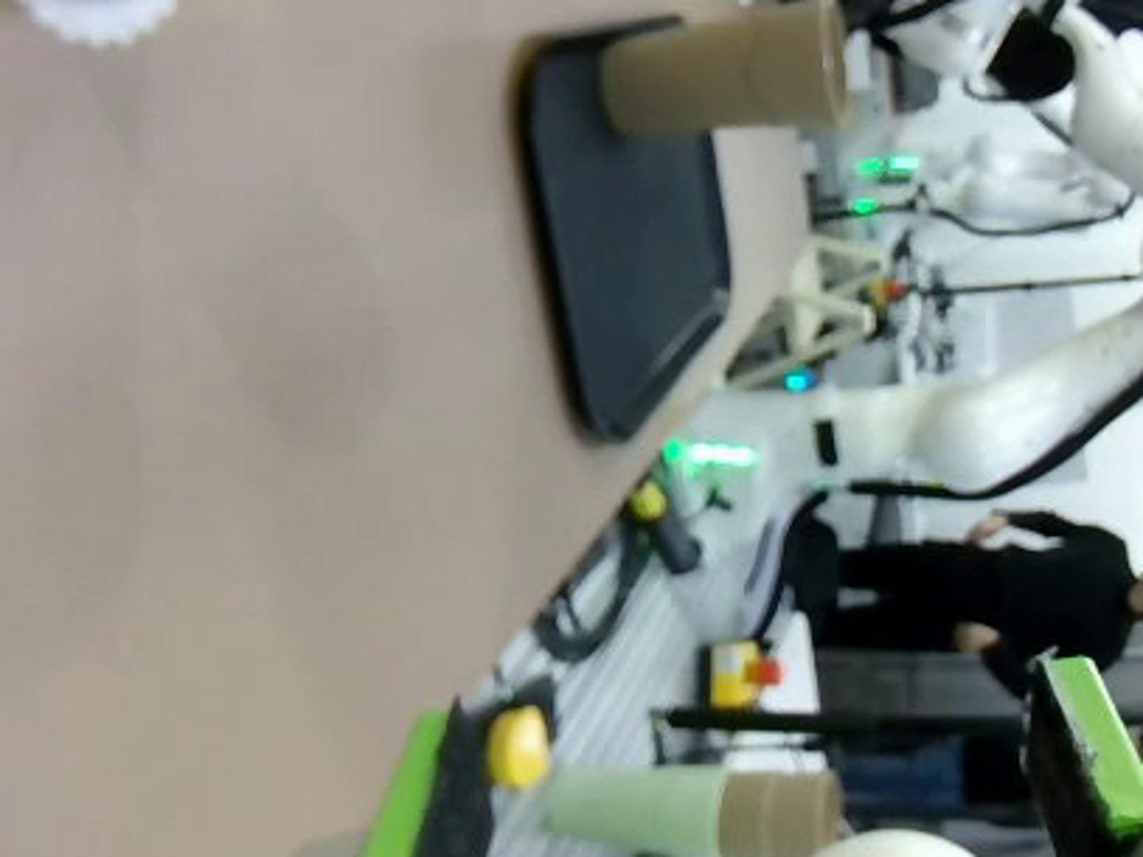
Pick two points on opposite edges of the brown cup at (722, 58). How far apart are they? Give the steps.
True span ≈ 6.2 cm
Edges: (721, 22), (725, 125)
Span in the image = √((725 − 721)² + (125 − 22)²) = 103 px
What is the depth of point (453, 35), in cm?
51.7
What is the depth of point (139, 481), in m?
0.32
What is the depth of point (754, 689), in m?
1.26
